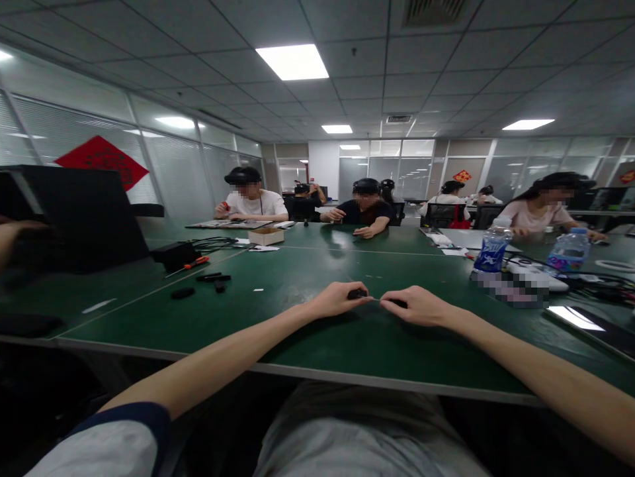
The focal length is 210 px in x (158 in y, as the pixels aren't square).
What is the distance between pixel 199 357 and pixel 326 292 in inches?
7.89

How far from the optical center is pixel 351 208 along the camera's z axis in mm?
1455

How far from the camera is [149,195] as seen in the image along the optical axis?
399.0cm

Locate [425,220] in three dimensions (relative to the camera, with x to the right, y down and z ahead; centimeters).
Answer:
(146.4, -32.0, 259.4)

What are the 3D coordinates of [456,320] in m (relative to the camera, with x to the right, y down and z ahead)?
(0.214, 0.168, 0.290)

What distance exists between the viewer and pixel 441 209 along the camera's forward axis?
7.660 feet

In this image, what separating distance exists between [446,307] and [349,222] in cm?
121.0

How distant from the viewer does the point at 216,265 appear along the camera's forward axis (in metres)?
0.701

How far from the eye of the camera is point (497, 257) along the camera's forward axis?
1.737 ft

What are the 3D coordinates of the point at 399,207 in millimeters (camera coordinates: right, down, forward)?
(1042, -519, 2472)

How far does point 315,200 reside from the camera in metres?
3.025

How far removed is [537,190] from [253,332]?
1760 mm

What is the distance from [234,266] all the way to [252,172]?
1.099 m

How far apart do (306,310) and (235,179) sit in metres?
1.385

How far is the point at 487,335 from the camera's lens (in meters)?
0.260

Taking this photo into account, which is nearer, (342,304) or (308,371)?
(308,371)

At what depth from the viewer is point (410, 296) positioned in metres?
0.328

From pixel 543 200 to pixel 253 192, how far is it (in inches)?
74.24

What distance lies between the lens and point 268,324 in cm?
32.2
